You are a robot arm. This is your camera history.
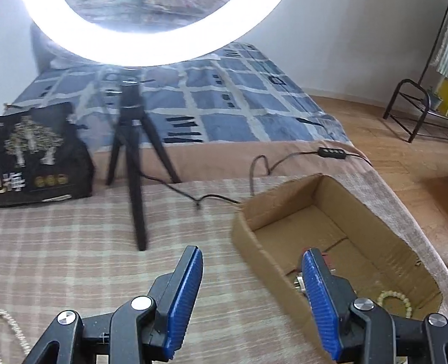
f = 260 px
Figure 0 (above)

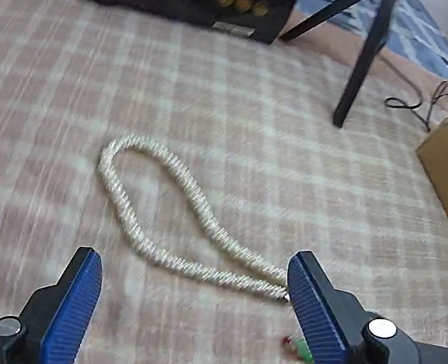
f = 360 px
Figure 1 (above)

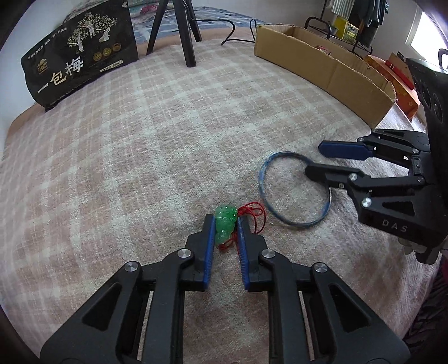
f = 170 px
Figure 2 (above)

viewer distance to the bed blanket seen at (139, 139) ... 14.9 centimetres
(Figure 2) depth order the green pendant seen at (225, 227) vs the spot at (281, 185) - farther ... The spot at (281, 185)
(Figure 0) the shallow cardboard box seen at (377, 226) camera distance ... 31.3 centimetres
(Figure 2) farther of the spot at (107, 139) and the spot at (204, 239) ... The spot at (107, 139)
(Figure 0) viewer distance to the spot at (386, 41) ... 143.7 centimetres
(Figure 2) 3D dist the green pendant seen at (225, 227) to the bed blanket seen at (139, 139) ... 11.3 centimetres
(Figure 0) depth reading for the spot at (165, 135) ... 53.2 centimetres
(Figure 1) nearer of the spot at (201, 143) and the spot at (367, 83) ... The spot at (201, 143)
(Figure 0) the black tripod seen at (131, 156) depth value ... 28.2 centimetres
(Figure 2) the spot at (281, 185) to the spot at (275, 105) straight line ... 10.2 centimetres
